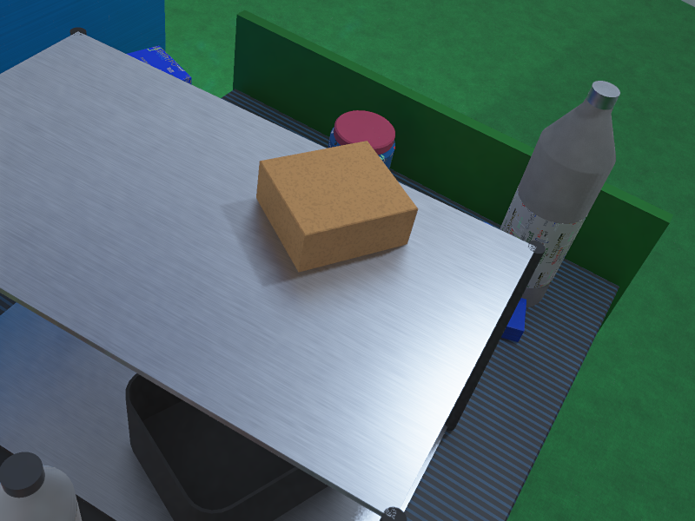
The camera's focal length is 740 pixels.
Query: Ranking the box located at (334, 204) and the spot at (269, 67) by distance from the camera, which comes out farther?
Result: The spot at (269, 67)
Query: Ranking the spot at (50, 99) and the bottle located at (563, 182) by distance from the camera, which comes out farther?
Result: The bottle located at (563, 182)
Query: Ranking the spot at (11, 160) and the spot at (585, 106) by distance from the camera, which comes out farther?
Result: The spot at (585, 106)
